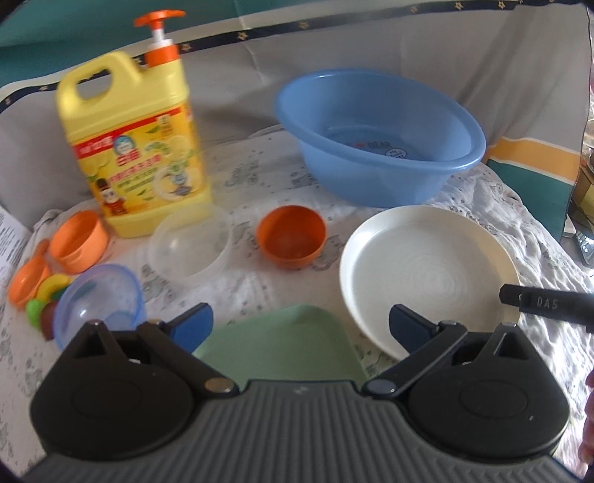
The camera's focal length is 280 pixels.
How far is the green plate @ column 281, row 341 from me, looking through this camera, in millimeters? around 220 millimeters
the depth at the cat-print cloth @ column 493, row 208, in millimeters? around 313 millimeters
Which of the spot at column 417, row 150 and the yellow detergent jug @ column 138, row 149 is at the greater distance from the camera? the spot at column 417, row 150
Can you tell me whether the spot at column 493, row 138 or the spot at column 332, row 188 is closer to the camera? the spot at column 332, row 188
